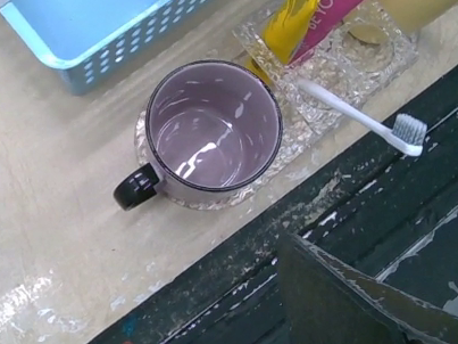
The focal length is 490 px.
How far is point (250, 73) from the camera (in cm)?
32.7
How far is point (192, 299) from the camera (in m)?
0.383
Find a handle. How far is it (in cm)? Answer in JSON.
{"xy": [135, 188], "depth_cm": 31.9}
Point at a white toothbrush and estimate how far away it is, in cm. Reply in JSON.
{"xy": [407, 134], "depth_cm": 25.4}
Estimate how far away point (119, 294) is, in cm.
38.0
